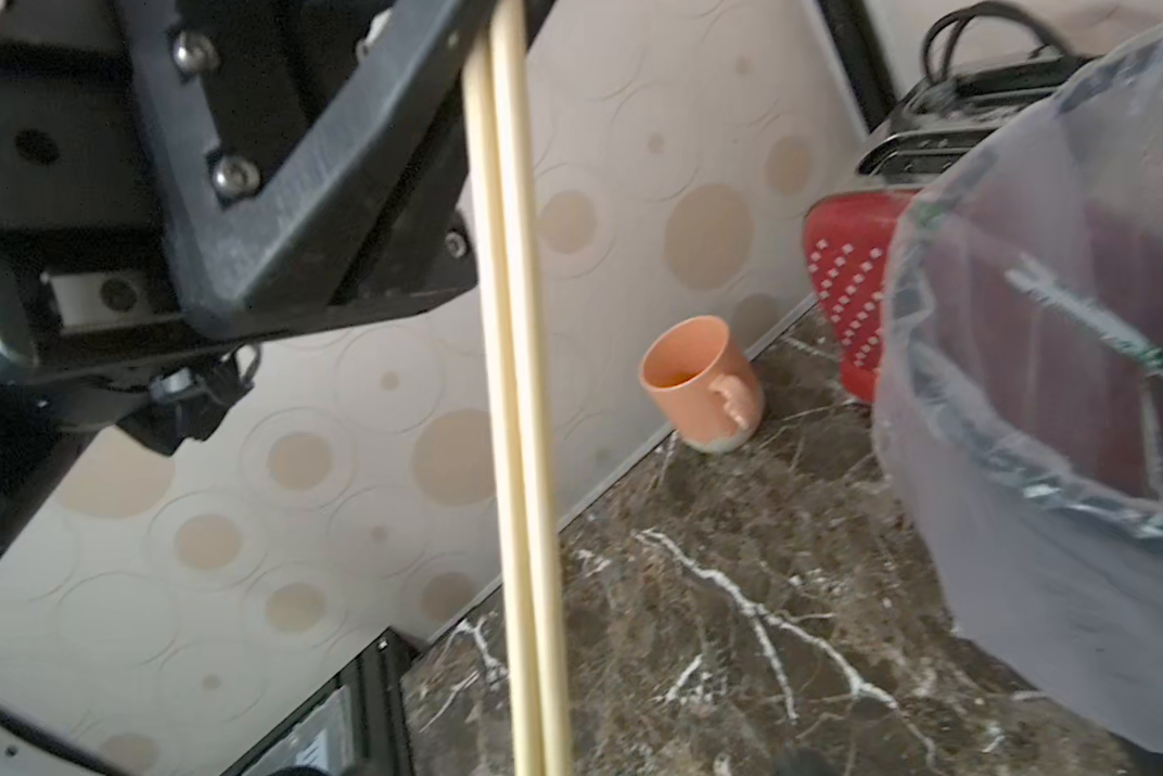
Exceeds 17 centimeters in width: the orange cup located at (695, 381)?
no
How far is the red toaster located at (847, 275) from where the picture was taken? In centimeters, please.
About 51.7 centimeters.
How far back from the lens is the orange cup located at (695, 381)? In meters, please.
0.618 meters, roughly.
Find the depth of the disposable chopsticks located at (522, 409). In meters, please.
Estimated at 0.115 meters.
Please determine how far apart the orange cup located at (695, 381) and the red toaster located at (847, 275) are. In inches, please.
I'd say 6.1 inches.
